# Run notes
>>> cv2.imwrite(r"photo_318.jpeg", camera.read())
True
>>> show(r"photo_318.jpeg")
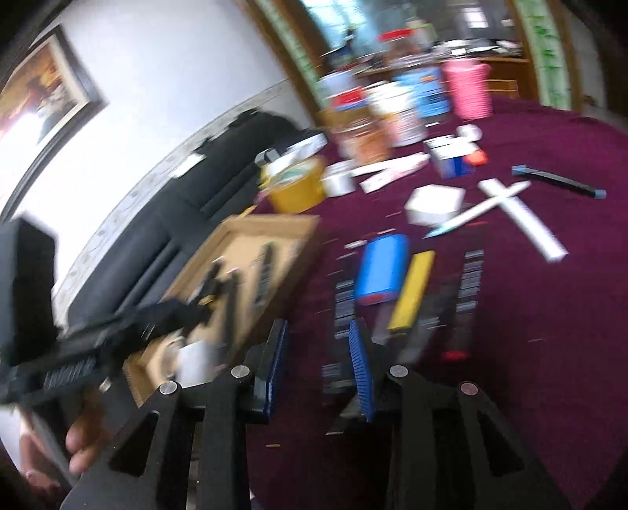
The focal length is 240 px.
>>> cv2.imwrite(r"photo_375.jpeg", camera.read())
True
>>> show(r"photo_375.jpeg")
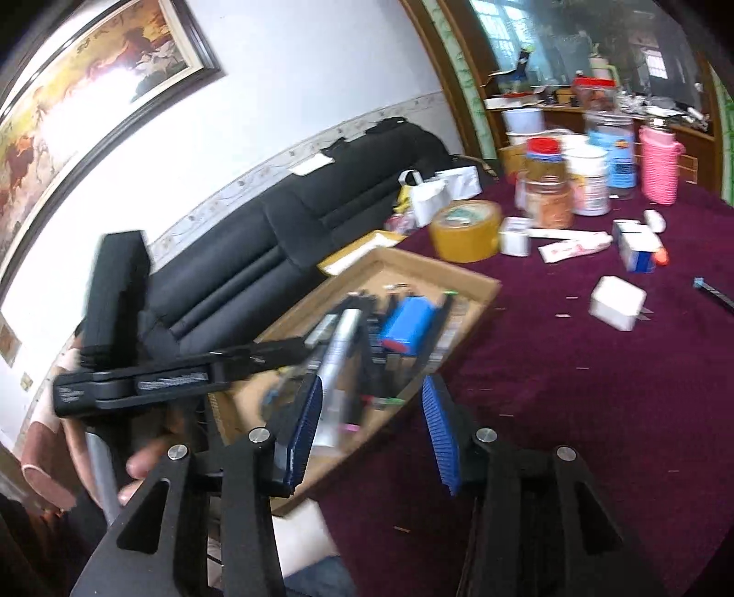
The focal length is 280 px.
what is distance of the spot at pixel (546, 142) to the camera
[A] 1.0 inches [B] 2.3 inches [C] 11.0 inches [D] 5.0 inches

C

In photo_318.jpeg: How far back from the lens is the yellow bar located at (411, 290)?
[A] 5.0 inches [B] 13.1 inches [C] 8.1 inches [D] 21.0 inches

C

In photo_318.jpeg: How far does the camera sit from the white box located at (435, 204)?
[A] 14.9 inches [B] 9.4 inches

B

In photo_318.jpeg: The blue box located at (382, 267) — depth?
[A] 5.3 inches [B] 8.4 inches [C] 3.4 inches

B

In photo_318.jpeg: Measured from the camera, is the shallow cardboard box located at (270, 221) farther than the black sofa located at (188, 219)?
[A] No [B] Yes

A

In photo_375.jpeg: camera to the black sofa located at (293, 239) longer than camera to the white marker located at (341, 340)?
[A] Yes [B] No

A

